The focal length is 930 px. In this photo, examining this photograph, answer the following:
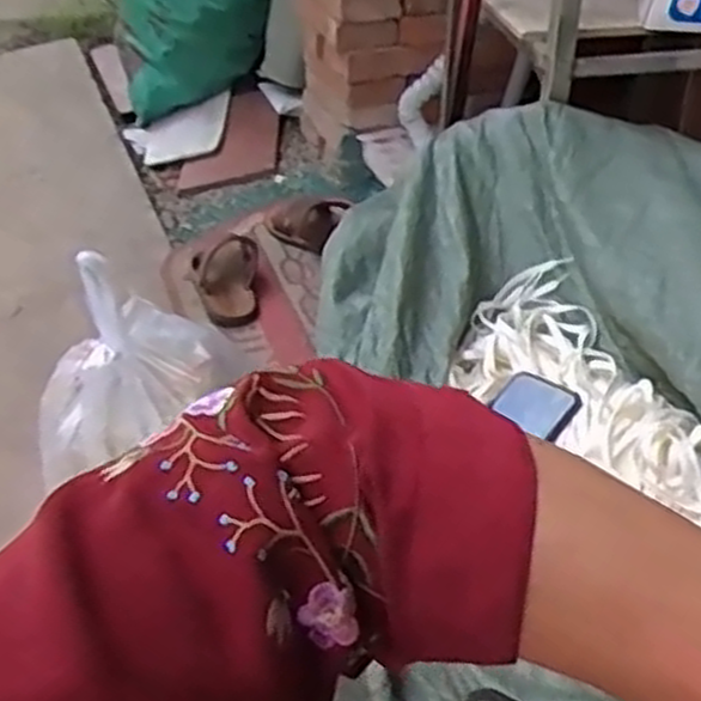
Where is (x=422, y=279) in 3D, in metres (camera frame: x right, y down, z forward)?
(0.071, -0.070, 0.911)

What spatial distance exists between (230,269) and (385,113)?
39.5 cm

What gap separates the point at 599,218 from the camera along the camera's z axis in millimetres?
915

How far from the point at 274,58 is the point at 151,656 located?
1797 mm

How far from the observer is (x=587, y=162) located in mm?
957

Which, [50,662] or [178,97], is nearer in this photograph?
[50,662]

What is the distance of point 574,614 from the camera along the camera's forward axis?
25.3cm

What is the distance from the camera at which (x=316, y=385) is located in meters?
0.294

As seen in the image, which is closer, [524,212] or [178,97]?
[524,212]

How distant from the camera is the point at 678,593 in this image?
0.247 meters

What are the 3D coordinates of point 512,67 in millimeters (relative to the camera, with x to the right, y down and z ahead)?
(263, -460, 1504)

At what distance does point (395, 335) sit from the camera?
872 mm

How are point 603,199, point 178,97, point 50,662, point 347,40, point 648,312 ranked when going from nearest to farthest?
point 50,662 < point 648,312 < point 603,199 < point 347,40 < point 178,97

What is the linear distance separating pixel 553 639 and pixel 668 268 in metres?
0.629

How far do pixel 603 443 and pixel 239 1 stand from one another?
4.223ft

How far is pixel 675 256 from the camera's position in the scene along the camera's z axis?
82.7 cm

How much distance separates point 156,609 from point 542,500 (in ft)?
0.346

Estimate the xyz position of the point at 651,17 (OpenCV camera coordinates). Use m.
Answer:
(0.343, -0.380, 1.055)

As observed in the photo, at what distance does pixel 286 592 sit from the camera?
0.245 m

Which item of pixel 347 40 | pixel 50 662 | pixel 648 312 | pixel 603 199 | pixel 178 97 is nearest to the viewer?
pixel 50 662

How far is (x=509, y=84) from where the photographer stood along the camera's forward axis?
1532 mm

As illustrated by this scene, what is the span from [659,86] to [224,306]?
2.645ft

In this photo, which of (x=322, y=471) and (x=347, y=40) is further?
(x=347, y=40)
